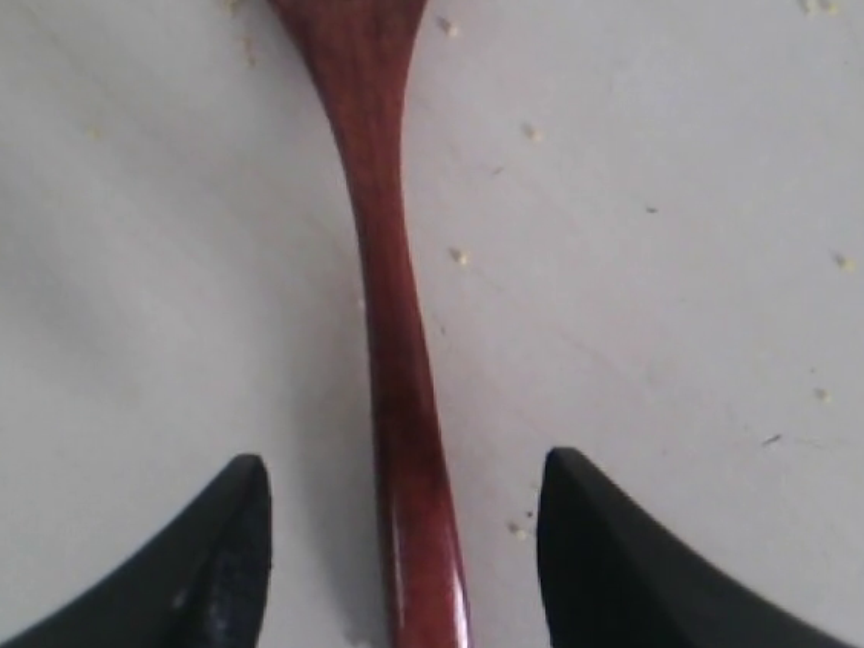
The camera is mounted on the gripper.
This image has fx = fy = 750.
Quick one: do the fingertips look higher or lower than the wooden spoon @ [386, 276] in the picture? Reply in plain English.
The fingertips are lower in the picture.
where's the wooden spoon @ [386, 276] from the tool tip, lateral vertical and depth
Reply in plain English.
0.3 centimetres to the left, 2.9 centimetres up and 2.7 centimetres forward.
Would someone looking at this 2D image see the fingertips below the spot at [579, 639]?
No.
